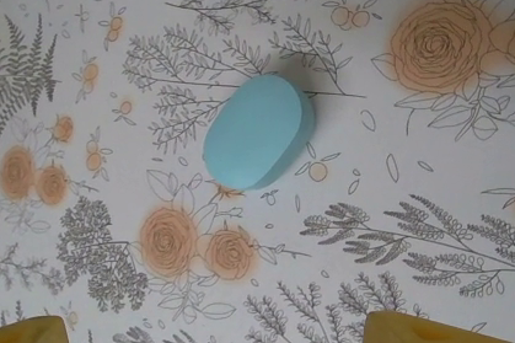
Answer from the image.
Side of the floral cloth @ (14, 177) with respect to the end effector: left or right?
left
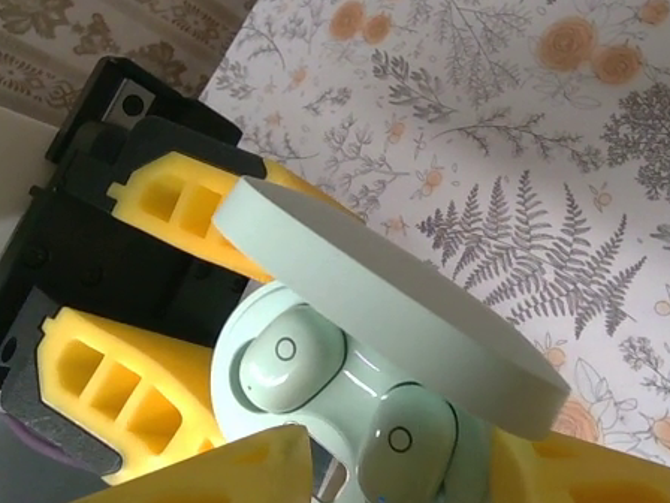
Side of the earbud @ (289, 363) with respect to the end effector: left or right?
left
